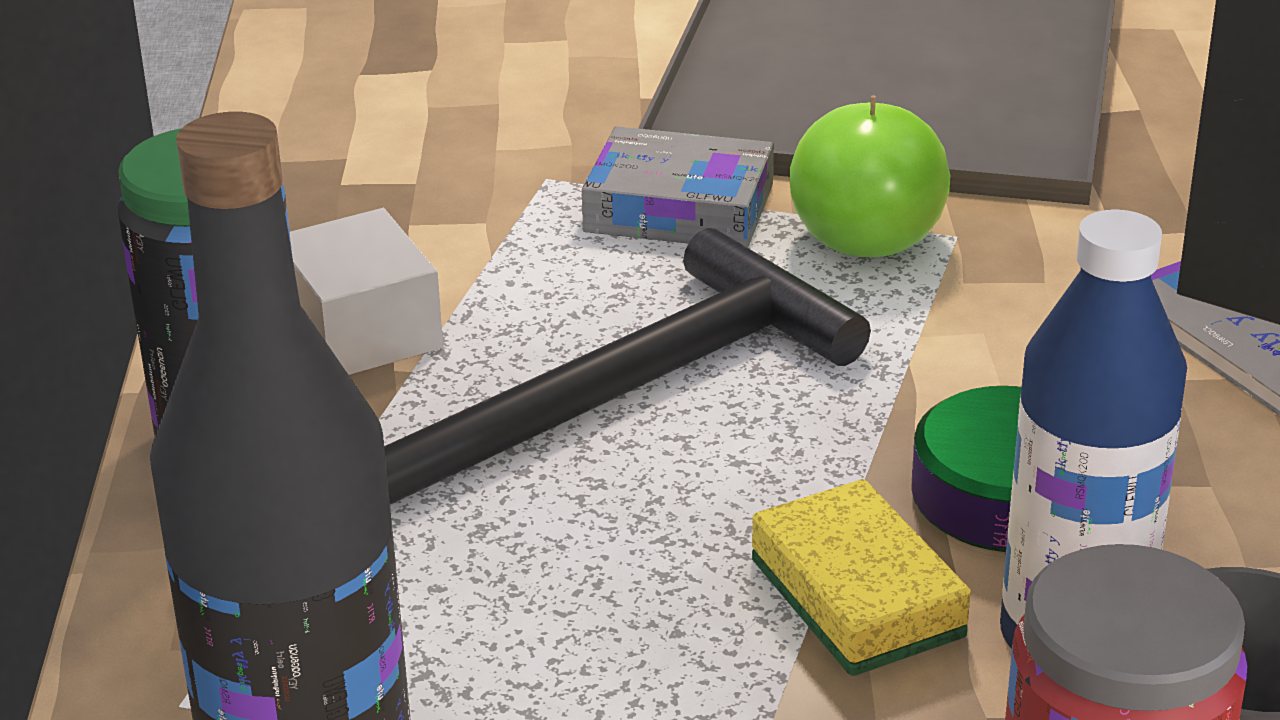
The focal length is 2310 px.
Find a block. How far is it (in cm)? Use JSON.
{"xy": [367, 290], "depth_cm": 110.3}
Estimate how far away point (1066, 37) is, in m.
1.41
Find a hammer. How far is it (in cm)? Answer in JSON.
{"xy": [635, 361], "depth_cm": 109.2}
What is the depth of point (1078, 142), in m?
1.30
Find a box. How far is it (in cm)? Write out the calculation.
Position in the image: (677, 185)
Edges: (587, 178), (767, 196)
Apparent size = √((767 − 587)² + (196 − 178)²) = 181 px
Real size ≈ 9.6 cm
Distance from the camera = focal length × real size / apparent size = 2310 × 9.6 / 181 = 122.5 cm
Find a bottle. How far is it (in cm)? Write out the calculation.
Position in the image: (1095, 411)
Edges: (1018, 424), (1177, 440)
Apparent size = √((1177 − 1018)² + (440 − 424)²) = 160 px
Real size ≈ 6.0 cm
Distance from the camera = focal length × real size / apparent size = 2310 × 6.0 / 160 = 86.6 cm
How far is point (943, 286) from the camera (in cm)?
118.2
